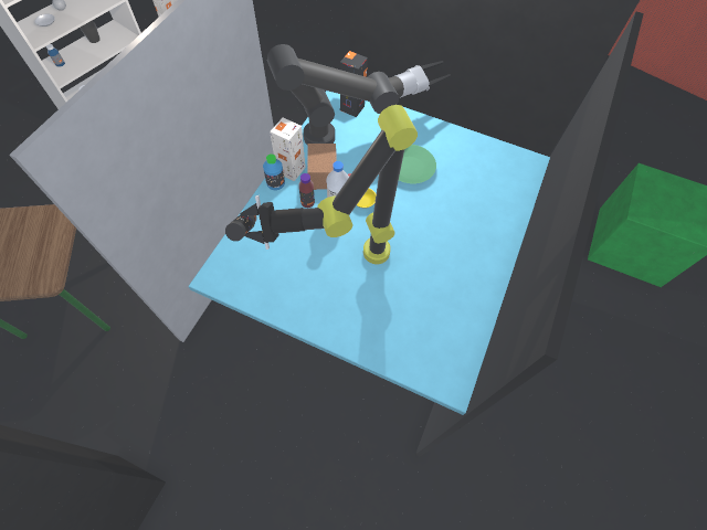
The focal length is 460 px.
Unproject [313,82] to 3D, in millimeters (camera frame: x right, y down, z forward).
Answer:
(-119, -542, 1365)

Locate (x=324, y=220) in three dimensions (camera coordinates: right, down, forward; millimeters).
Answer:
(-65, -99, 1018)

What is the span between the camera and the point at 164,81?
1.40 metres

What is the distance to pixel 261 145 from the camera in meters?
2.15

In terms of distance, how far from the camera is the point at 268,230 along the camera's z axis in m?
1.05

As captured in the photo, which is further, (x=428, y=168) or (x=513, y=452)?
(x=513, y=452)

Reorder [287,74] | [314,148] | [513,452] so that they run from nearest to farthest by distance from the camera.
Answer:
1. [287,74]
2. [314,148]
3. [513,452]

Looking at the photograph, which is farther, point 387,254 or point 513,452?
point 513,452

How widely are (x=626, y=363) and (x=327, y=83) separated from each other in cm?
190.2

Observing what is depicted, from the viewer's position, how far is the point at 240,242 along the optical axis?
1.44 metres

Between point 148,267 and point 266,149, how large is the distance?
2.753 feet

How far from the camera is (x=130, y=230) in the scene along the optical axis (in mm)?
1522

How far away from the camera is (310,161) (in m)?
1.49

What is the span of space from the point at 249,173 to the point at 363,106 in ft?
2.27

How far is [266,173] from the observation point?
4.826ft

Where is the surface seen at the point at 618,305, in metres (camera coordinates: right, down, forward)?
(1.346, 0.205, 2.345)

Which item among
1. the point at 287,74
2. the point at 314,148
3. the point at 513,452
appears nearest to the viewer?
the point at 287,74

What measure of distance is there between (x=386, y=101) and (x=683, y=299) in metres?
1.98

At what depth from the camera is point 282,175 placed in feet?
4.91

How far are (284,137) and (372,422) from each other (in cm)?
129.4

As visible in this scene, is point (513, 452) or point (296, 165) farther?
point (513, 452)

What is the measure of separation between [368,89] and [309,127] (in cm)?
27.3

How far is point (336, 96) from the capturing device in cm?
175.5
